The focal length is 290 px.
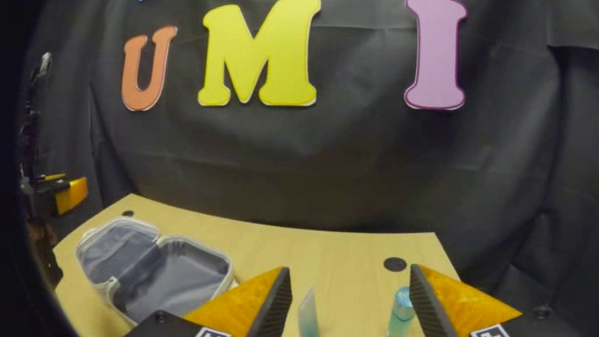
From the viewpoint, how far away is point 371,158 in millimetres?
661

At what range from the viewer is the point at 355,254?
2.127ft

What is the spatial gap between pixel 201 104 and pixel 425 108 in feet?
1.938

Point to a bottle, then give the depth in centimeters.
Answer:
(398, 319), 31.2 centimeters

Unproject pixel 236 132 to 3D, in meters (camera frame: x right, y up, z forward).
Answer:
(-0.171, 0.105, 0.718)

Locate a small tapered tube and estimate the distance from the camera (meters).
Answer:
[308,318], 0.344 meters

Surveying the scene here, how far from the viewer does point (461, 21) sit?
482 mm

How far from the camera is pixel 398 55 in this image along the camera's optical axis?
544mm

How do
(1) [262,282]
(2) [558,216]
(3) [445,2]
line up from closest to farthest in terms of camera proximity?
(1) [262,282]
(3) [445,2]
(2) [558,216]

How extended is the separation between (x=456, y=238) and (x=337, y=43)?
0.717 metres

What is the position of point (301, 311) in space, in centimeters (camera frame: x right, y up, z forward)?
(-0.8, -22.5, 33.8)

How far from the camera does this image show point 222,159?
0.761 m

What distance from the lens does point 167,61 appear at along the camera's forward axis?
72.4cm

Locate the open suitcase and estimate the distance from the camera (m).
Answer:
(157,269), 0.548 m

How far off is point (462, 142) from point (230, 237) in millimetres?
687

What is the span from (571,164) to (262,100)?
0.954m

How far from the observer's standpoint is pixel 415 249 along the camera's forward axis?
0.645m

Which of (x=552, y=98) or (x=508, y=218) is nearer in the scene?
(x=552, y=98)

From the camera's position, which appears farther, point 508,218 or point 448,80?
point 508,218

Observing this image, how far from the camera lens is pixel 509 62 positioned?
0.523m
